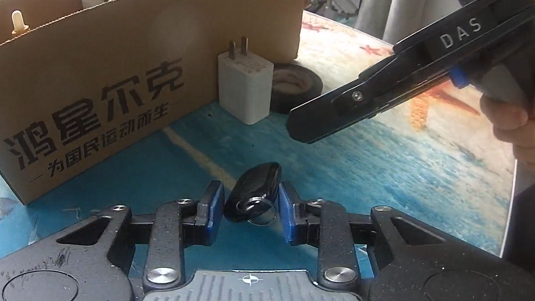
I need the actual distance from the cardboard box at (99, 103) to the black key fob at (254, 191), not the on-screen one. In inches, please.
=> Straight line: 4.3 in.
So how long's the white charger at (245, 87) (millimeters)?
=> Somewhere around 66 mm.
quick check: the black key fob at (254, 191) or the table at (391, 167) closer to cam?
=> The black key fob sits closer.
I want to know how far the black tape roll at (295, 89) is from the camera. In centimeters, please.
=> It's 25.0 cm away.
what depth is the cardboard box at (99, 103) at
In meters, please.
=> The cardboard box at (99, 103) sits about 0.167 m away.
